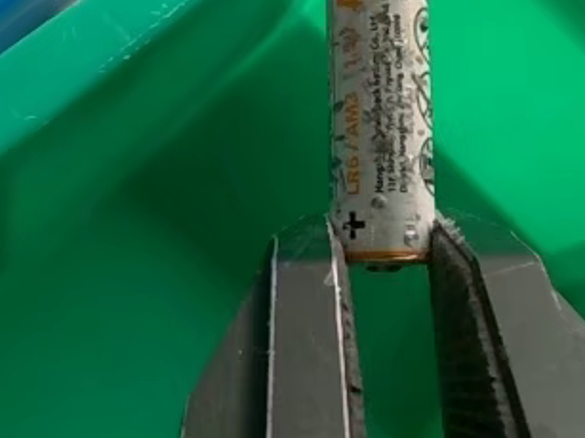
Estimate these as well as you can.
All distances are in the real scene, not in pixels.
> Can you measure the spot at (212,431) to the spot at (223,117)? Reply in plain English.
14.4 cm or so.
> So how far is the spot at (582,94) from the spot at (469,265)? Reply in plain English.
11.3 cm or so.
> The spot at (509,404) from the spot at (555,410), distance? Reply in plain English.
~0.4 cm
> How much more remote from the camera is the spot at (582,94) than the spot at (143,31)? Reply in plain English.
It's 6.7 cm farther away.
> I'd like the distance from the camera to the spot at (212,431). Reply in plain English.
It's roughly 6.3 cm from the lens.
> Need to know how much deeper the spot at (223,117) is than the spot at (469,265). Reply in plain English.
Something like 11.8 cm.
